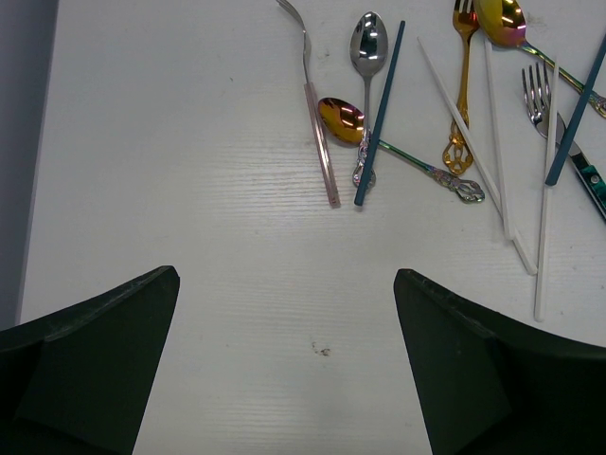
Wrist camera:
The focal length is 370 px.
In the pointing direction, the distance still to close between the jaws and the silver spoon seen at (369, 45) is 259 mm.
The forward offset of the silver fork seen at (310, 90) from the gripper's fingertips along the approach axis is 238 mm.
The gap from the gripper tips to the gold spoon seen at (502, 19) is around 321 mm.
